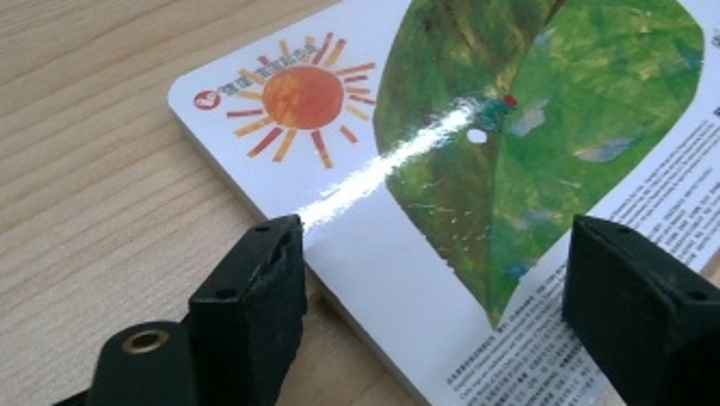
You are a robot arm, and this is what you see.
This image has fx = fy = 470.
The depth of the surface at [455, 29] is 16.4 cm.
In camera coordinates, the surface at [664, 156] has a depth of 14.2 cm.
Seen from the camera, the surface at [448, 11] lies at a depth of 16.8 cm.
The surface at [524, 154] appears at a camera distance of 13.8 cm.
